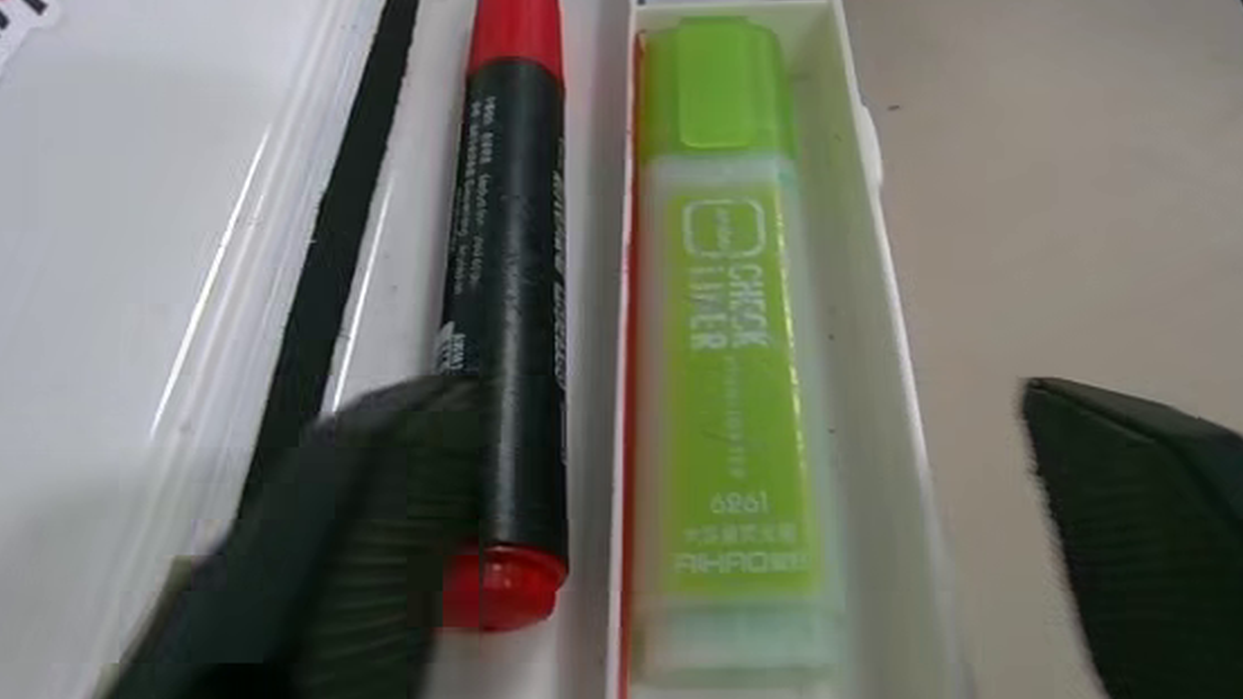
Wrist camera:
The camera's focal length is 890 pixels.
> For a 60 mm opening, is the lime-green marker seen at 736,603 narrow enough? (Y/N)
Y
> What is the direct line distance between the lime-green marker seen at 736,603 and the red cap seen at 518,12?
Approximately 115 mm
